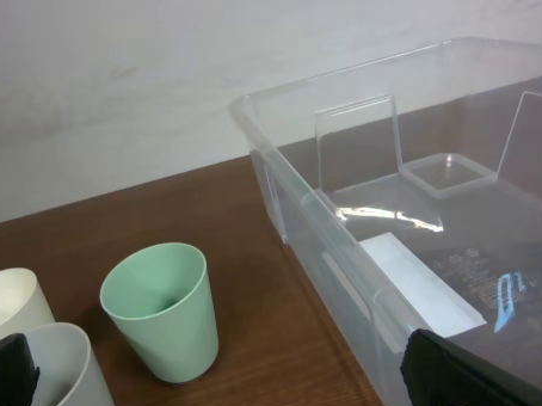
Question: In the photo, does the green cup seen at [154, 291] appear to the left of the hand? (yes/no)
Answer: Yes

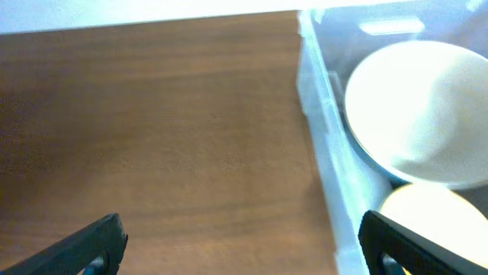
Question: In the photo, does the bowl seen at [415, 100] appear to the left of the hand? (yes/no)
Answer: No

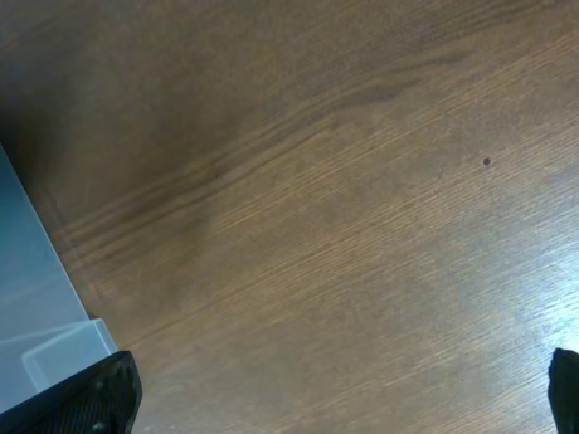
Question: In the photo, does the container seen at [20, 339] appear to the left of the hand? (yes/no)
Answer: Yes

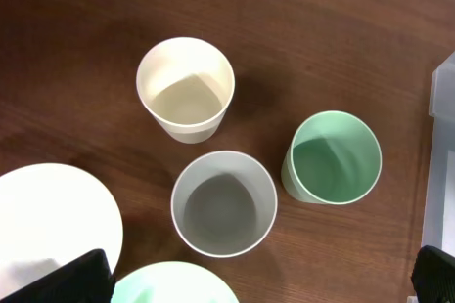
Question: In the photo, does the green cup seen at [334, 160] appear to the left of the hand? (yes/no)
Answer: No

